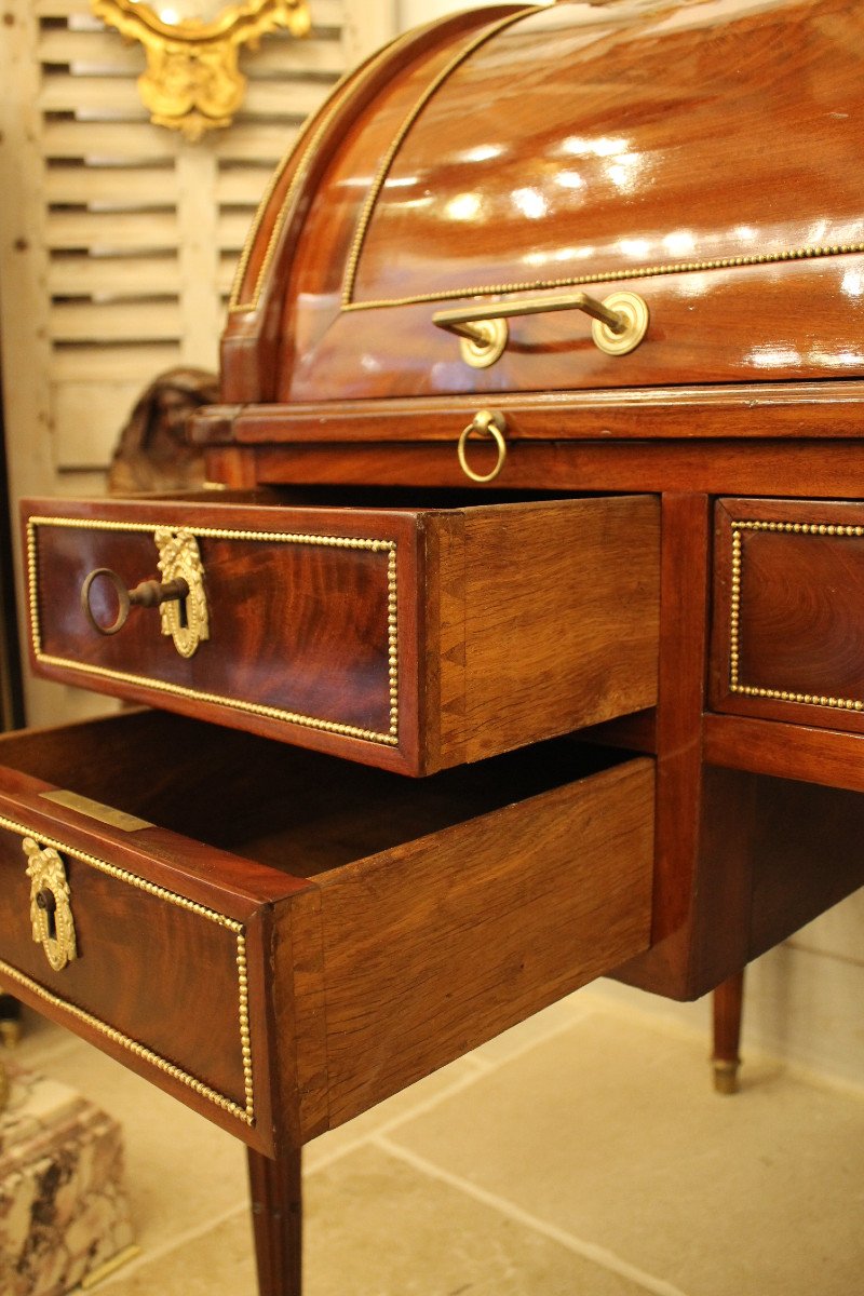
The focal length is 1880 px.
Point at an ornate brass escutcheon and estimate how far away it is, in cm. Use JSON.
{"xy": [50, 903], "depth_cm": 100.3}
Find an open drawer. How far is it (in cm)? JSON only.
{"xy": [356, 616], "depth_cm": 92.9}
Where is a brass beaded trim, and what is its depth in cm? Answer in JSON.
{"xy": [221, 698], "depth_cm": 102.9}
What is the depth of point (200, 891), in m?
0.892
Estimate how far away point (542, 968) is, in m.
0.990
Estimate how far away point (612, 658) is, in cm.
100.9
